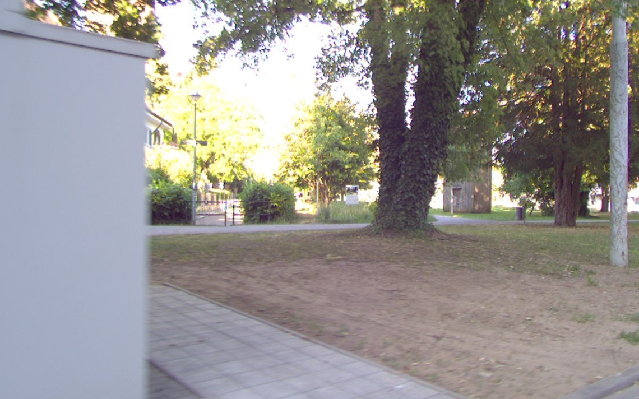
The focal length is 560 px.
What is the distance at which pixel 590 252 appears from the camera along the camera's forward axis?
12684 mm

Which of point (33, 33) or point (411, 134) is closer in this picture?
point (33, 33)

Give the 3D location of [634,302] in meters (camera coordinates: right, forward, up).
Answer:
(4.30, 7.68, -1.35)

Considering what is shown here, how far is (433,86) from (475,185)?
38469 millimetres

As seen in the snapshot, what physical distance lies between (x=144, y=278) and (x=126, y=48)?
5.43 m

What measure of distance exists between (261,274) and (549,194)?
1433 inches

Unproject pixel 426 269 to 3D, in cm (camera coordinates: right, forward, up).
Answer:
(181, 946, -114)

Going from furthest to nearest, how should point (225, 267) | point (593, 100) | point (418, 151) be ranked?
point (593, 100)
point (418, 151)
point (225, 267)

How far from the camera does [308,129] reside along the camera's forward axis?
41298 millimetres

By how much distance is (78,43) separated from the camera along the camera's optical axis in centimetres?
322

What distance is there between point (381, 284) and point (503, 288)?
69.3 inches

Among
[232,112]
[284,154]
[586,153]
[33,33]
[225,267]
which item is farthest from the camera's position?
[232,112]

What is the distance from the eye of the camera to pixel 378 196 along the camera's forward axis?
1423 centimetres

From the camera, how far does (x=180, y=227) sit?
17515 millimetres

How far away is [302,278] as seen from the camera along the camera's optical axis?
8.59 m

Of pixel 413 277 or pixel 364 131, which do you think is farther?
pixel 364 131

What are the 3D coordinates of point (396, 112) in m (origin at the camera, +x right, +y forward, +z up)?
(1.94, 14.15, 2.12)

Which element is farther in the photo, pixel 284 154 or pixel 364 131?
pixel 284 154

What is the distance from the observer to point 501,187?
144ft

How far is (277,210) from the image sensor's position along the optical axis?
25.7m

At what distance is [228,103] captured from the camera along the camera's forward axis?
2764 inches

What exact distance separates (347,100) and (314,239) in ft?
116

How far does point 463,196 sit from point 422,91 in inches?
1520
